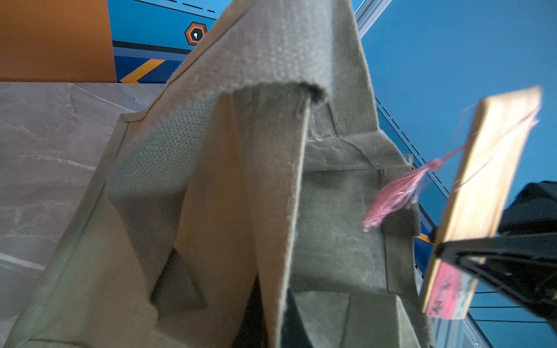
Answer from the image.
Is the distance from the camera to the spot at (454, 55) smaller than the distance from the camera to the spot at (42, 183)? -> nope
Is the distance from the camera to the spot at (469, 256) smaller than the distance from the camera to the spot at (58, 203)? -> yep
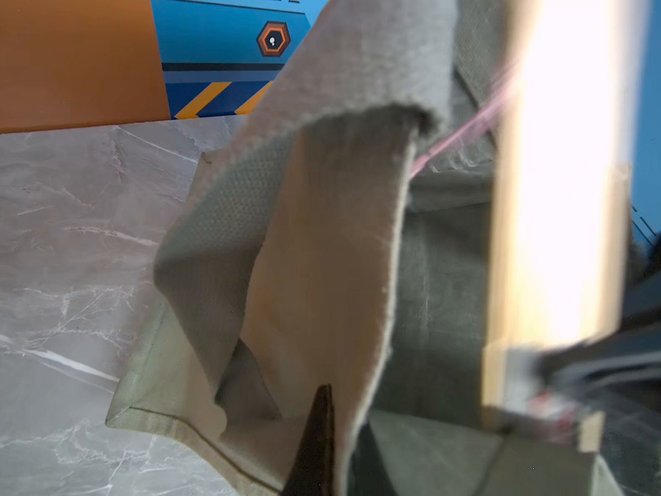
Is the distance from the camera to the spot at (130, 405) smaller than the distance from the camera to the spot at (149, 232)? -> yep
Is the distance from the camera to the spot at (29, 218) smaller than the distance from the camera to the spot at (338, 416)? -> nope
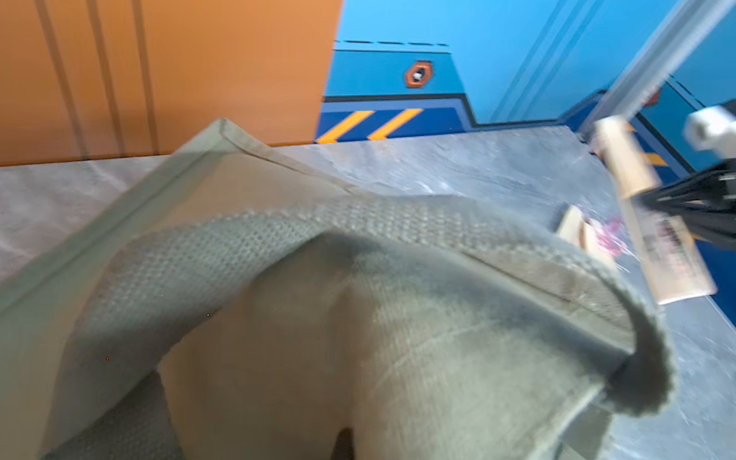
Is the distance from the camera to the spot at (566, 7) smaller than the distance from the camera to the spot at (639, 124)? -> yep
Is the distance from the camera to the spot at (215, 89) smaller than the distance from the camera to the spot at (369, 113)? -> yep
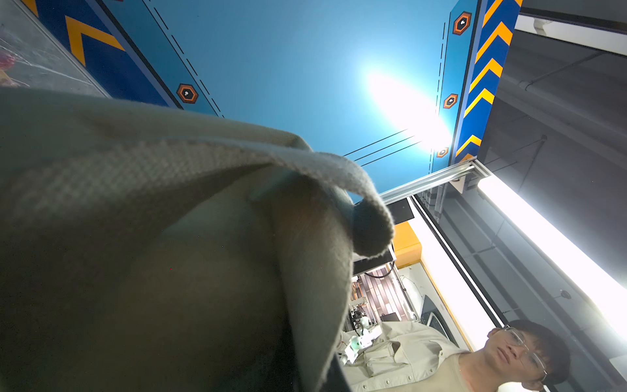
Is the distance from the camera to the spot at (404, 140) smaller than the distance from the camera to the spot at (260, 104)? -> nope
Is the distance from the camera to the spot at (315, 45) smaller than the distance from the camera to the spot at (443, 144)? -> yep
